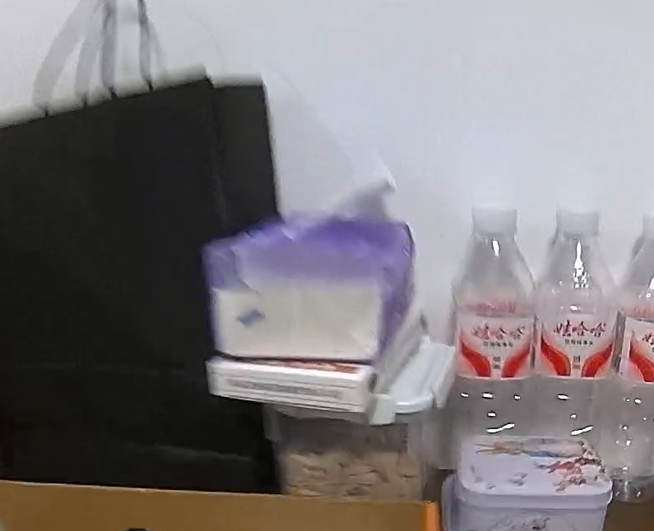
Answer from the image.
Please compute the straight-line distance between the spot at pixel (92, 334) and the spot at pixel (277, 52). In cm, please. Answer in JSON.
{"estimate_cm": 25.6}
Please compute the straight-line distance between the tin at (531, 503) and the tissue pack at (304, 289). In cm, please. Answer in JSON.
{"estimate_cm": 19.3}
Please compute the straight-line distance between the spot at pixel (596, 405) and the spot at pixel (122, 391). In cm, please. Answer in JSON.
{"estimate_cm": 34.9}
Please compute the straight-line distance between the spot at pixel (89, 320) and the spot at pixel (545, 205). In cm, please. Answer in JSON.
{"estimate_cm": 34.4}
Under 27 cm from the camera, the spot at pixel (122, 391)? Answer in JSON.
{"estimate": false}
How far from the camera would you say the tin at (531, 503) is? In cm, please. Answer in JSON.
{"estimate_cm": 34.7}
